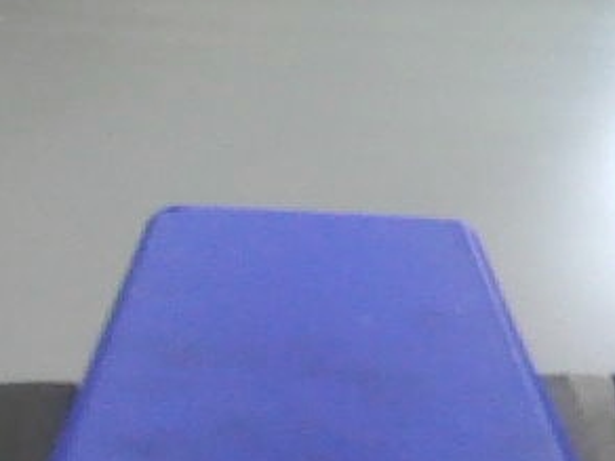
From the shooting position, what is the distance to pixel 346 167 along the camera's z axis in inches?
76.62

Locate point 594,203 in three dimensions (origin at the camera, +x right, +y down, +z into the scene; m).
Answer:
(0.509, -0.050, 1.860)

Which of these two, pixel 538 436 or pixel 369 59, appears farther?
pixel 369 59

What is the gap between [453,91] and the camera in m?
2.184

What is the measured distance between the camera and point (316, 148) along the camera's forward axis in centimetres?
199.9

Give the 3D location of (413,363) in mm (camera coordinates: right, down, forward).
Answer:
(10, 12, 96)

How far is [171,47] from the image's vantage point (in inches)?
92.23

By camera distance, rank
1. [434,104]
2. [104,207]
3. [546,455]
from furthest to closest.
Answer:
[434,104] > [104,207] > [546,455]

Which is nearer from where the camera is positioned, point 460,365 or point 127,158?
point 460,365

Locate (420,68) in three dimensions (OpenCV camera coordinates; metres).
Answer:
(0.246, -0.356, 2.268)

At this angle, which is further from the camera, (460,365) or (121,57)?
(121,57)

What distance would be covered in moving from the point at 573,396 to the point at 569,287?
161.5 cm

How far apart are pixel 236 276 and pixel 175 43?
230.3 centimetres

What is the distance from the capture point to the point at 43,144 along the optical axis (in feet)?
6.579

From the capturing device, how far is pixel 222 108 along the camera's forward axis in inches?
83.48

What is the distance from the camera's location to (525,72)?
225.3cm

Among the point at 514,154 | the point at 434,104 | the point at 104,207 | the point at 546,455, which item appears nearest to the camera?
the point at 546,455

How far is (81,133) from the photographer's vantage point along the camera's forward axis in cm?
203.4

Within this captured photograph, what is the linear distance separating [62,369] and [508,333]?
4.837ft

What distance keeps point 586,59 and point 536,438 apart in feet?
7.630

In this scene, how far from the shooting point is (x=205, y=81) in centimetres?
220.9

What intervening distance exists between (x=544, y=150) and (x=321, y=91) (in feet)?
1.583

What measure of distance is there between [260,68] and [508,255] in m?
0.790
